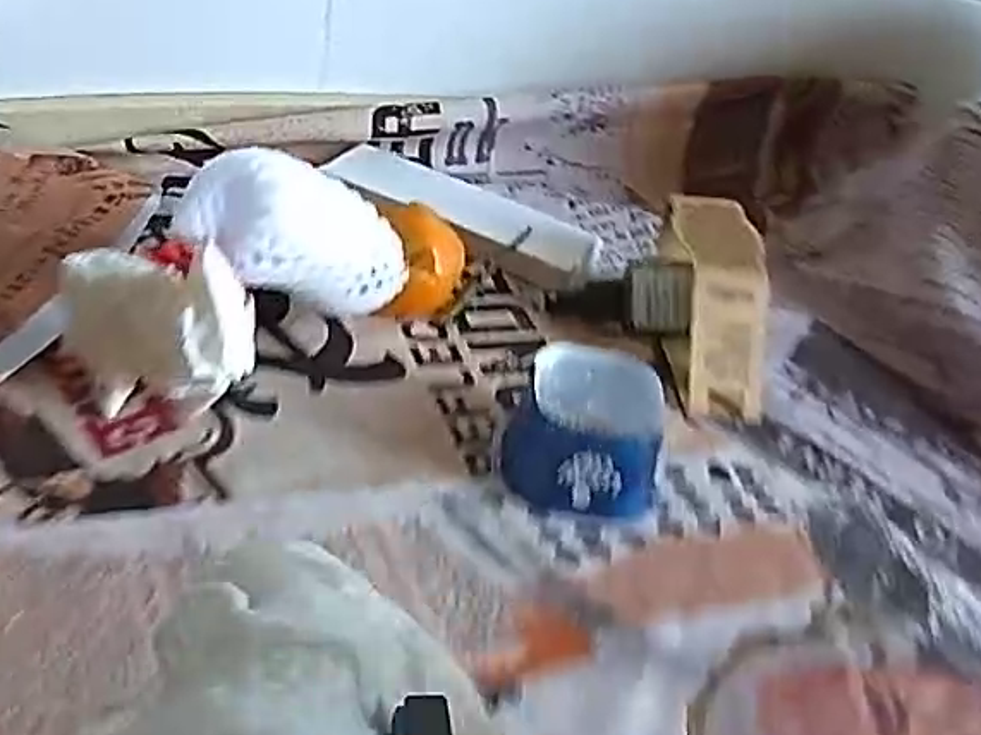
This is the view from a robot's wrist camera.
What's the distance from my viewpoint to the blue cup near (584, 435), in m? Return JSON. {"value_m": 0.394}
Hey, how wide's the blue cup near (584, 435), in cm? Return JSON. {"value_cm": 6.2}
